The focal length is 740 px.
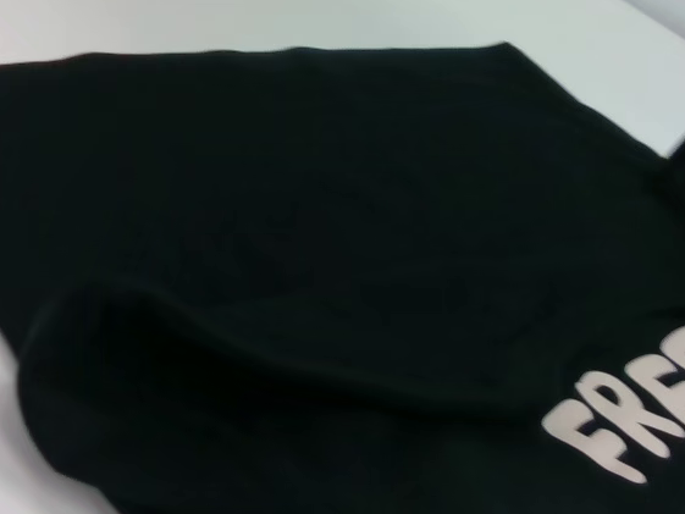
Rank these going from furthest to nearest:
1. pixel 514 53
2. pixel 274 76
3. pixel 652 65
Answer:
1. pixel 652 65
2. pixel 514 53
3. pixel 274 76

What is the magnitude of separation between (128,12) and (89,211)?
22.1cm

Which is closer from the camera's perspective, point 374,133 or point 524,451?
point 524,451

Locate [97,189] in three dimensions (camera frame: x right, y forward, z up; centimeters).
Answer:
(-11.4, 34.9, 3.1)

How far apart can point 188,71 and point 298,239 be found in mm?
152

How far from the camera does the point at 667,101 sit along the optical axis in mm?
702

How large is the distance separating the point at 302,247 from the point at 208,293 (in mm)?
60

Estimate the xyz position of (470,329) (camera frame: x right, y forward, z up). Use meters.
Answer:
(0.060, 0.349, -0.034)

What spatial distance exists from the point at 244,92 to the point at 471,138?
5.95 inches

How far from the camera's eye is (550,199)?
461 millimetres

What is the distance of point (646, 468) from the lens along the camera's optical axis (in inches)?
12.38

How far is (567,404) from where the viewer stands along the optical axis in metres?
0.328

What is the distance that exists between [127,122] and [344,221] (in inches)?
4.95

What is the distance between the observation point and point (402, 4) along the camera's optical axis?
2.208 feet

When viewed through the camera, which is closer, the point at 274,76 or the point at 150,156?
the point at 150,156

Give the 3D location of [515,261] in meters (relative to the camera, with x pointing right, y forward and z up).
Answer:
(0.092, 0.397, -0.003)

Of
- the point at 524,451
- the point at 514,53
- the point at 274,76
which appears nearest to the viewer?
the point at 524,451

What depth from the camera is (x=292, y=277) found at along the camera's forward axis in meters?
0.344

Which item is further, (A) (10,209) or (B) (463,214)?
(B) (463,214)

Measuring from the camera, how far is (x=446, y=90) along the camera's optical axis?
0.538 metres

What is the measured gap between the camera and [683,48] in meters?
0.842

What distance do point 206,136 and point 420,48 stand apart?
0.240m

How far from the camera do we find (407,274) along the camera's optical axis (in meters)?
0.365
